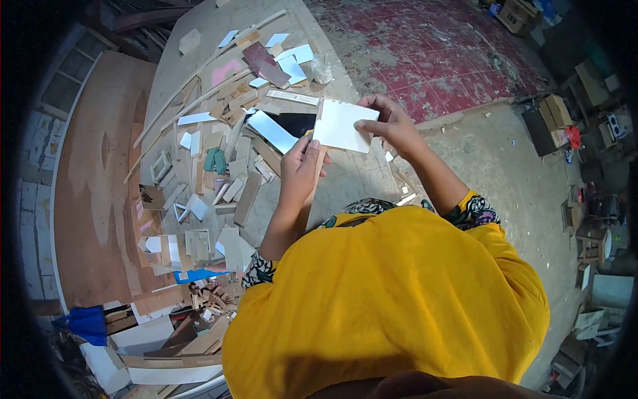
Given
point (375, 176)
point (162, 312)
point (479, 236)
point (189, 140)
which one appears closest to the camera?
point (479, 236)

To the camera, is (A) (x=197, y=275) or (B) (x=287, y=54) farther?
(A) (x=197, y=275)

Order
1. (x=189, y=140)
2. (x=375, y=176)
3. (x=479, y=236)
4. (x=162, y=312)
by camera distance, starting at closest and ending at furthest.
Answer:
1. (x=479, y=236)
2. (x=375, y=176)
3. (x=189, y=140)
4. (x=162, y=312)

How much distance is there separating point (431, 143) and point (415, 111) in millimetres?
262

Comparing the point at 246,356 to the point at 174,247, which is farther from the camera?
the point at 174,247

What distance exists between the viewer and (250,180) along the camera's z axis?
0.631 meters

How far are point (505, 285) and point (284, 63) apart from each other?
0.916 metres

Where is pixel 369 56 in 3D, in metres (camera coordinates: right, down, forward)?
(0.300, -1.156, 1.253)

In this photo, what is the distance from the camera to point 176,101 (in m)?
0.719

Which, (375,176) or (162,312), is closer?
(375,176)

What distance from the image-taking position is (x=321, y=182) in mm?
637

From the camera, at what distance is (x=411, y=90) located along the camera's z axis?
1189 mm

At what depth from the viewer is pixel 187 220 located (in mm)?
668

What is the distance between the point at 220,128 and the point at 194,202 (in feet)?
1.005

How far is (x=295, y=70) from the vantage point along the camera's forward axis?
654mm

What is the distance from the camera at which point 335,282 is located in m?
0.223

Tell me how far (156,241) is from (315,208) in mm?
680

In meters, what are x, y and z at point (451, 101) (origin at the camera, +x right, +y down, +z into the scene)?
(0.886, -0.765, 1.155)

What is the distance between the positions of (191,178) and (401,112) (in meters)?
0.766

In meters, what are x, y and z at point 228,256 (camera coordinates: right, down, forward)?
(-0.340, 0.166, 0.614)

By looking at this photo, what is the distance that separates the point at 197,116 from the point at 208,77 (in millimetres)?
223

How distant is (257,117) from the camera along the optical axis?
0.616m

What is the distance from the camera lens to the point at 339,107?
0.968 feet
